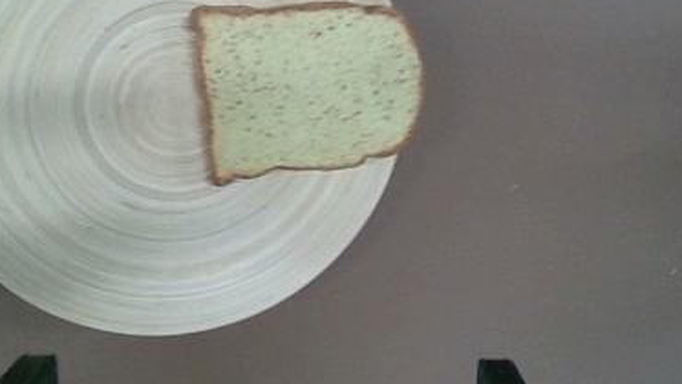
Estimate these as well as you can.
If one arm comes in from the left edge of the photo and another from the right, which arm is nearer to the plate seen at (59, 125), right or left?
Left
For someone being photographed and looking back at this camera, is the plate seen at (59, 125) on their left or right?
Right
